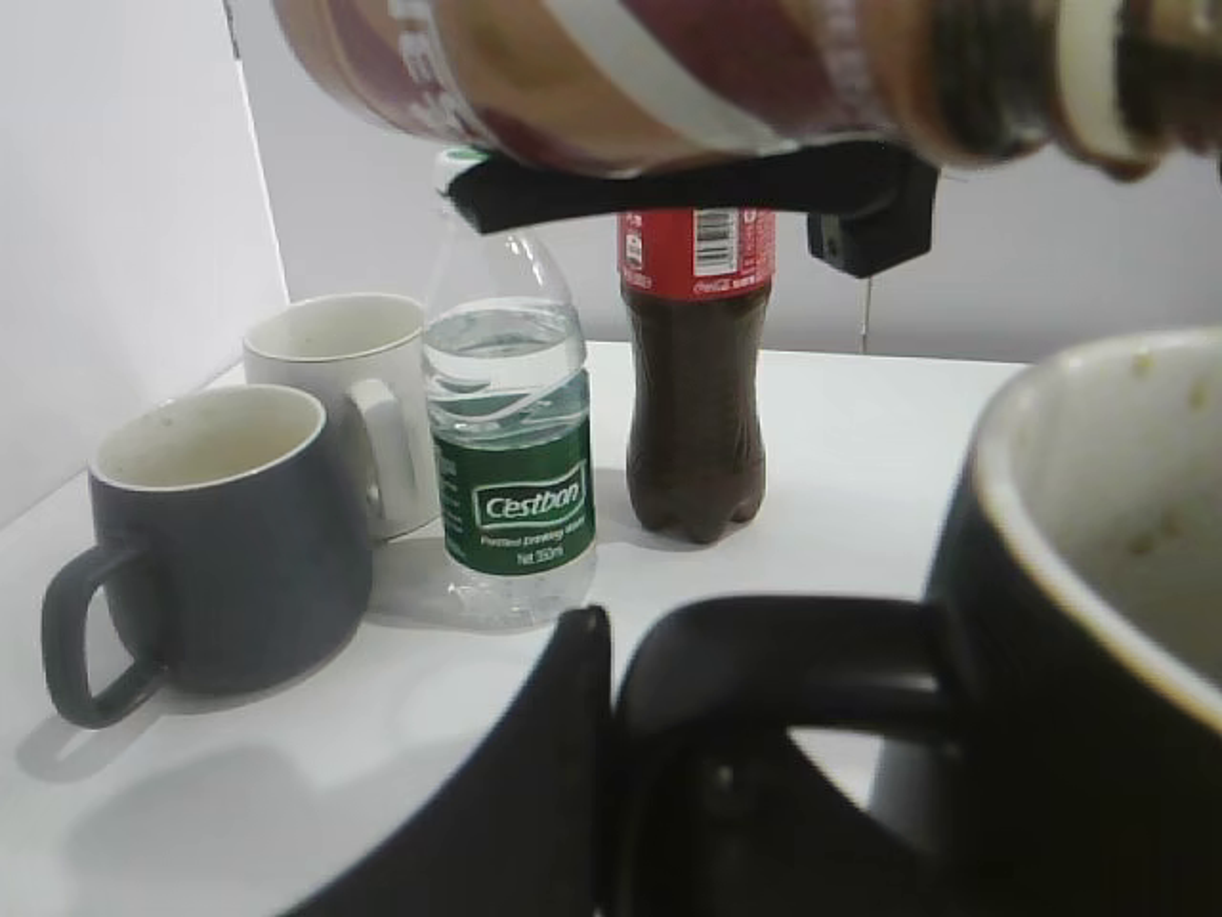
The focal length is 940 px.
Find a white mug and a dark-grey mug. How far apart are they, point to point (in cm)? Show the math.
White mug: pixel (354, 409), depth ≈ 38.2 cm
Dark-grey mug: pixel (212, 537), depth ≈ 30.4 cm
Gap across the image ≈ 4.9 cm
Depth gap = 38.2 - 30.4 = 7.8 cm
Total distance = sqrt(gap across the image^2 + depth gap^2) = sqrt(4.9^2 + 7.8^2) = 9.2 cm
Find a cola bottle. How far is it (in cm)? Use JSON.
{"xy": [692, 365], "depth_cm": 37.9}
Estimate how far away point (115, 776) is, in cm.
30.2
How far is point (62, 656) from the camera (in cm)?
28.5
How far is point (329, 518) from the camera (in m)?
0.334
